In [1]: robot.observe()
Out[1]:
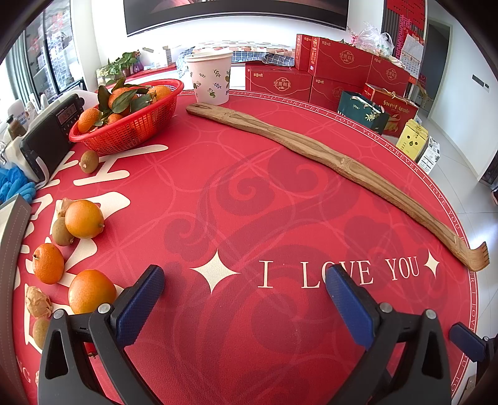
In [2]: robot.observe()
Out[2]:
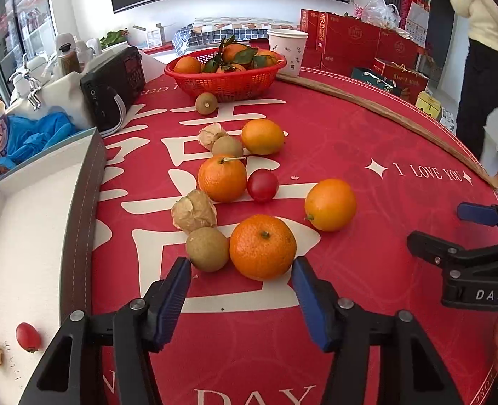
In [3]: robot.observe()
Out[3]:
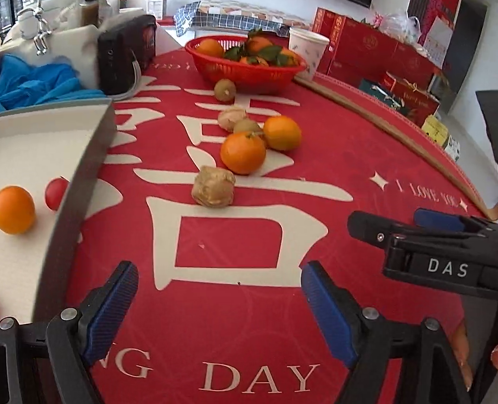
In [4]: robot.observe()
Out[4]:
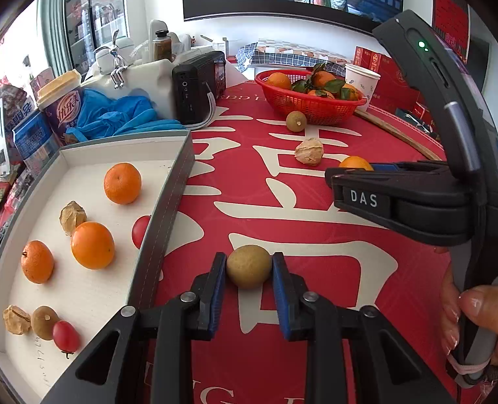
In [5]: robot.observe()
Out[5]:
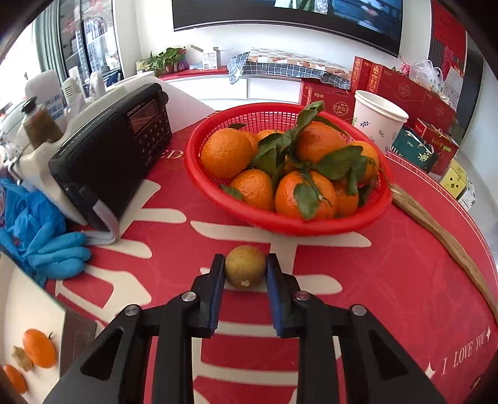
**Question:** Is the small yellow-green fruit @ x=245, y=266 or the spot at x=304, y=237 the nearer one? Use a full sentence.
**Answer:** Depth-wise, of the small yellow-green fruit @ x=245, y=266 and the spot at x=304, y=237, the nearer is the small yellow-green fruit @ x=245, y=266.

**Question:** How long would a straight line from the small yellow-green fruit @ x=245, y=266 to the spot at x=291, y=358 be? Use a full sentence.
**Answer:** Between the small yellow-green fruit @ x=245, y=266 and the spot at x=291, y=358, the distance is 6.7 centimeters.

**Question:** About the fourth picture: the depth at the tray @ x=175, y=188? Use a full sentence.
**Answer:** Seen from the camera, the tray @ x=175, y=188 lies at a depth of 14.5 centimeters.

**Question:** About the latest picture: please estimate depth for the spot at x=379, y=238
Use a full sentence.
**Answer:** In camera coordinates, the spot at x=379, y=238 has a depth of 13.8 centimeters.

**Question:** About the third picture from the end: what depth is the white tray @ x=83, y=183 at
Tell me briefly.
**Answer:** The white tray @ x=83, y=183 is at a depth of 13.5 centimeters.

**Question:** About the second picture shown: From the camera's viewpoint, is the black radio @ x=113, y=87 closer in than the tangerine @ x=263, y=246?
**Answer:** No

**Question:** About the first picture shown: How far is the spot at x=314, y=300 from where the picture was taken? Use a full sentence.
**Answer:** The spot at x=314, y=300 appears at a camera distance of 10.2 centimeters.

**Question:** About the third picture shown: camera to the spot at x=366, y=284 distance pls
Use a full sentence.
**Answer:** In camera coordinates, the spot at x=366, y=284 has a depth of 15.3 centimeters.

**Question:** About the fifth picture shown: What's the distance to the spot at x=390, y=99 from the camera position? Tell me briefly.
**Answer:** The spot at x=390, y=99 sits 74.6 centimeters from the camera.

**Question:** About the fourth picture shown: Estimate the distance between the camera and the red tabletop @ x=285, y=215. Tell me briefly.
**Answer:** The red tabletop @ x=285, y=215 is at a depth of 15.4 centimeters.

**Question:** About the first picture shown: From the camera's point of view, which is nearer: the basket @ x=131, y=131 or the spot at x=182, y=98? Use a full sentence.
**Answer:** Between the basket @ x=131, y=131 and the spot at x=182, y=98, the one that comes first in depth is the basket @ x=131, y=131.

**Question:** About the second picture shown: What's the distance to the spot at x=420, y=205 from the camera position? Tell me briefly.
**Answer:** The spot at x=420, y=205 is at a depth of 16.0 centimeters.

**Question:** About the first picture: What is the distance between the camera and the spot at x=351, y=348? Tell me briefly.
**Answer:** The spot at x=351, y=348 sits 8.1 centimeters from the camera.

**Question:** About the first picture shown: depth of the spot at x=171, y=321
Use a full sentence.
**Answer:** The spot at x=171, y=321 has a depth from the camera of 9.4 centimeters.

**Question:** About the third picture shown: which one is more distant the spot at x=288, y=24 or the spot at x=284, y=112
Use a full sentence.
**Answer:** Between the spot at x=288, y=24 and the spot at x=284, y=112, the greater distance from the camera belongs to the spot at x=288, y=24.

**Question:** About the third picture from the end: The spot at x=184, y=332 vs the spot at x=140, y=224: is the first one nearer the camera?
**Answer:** Yes

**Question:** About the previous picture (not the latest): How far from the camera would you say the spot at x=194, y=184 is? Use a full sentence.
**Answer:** Looking through the camera, the spot at x=194, y=184 is about 17.6 centimeters away.

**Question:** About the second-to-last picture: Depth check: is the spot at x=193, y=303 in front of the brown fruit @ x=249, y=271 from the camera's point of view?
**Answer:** Yes

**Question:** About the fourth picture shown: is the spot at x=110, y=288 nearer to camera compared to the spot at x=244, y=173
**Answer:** Yes

